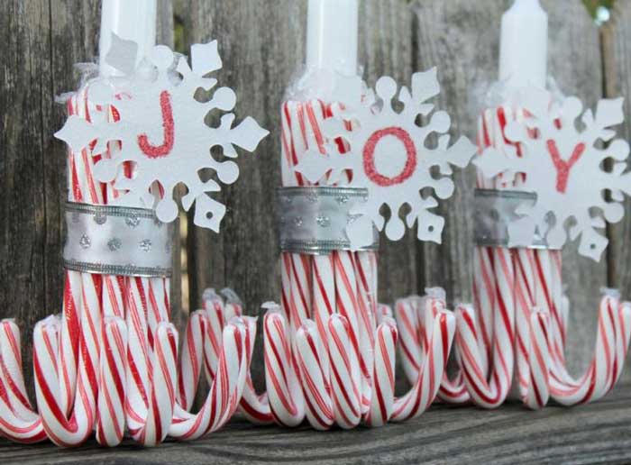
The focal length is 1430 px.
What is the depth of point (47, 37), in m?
0.623
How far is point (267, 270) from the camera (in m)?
0.669
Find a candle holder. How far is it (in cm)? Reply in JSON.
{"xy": [342, 250], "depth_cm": 60.5}
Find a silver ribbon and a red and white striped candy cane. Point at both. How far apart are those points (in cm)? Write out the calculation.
Silver ribbon: pixel (117, 241), depth ≈ 55.8 cm
Red and white striped candy cane: pixel (149, 369), depth ≈ 55.8 cm
Gap across the image ≈ 5.2 cm
Depth gap = 55.8 - 55.8 = 0.0 cm
Total distance = sqrt(gap across the image^2 + depth gap^2) = sqrt(5.2^2 + 0.0^2) = 5.2 cm
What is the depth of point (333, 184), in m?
0.603
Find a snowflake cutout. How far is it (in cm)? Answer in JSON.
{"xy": [163, 130], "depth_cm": 56.5}
